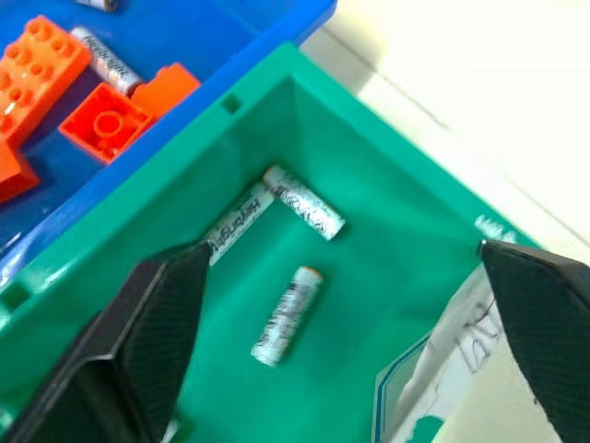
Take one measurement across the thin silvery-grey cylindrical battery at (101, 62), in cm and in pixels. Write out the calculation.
Real span ≈ 1.3 cm
Endpoints: (95, 69), (111, 51)
Span in pixels = sqrt((111 - 95)^2 + (69 - 51)^2) = 24 px
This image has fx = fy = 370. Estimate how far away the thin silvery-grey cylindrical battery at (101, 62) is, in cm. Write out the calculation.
Distance = focal length * real span / span in pixels = 370 * 1.3 / 24 = 20.0 cm
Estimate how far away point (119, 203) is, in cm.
11.3
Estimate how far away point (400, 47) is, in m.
0.24
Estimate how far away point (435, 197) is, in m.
0.13
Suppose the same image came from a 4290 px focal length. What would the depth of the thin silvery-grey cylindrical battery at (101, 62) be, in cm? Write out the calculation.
Distance = focal length * real span / span in pixels = 4290 * 1.3 / 24 = 232.4 cm
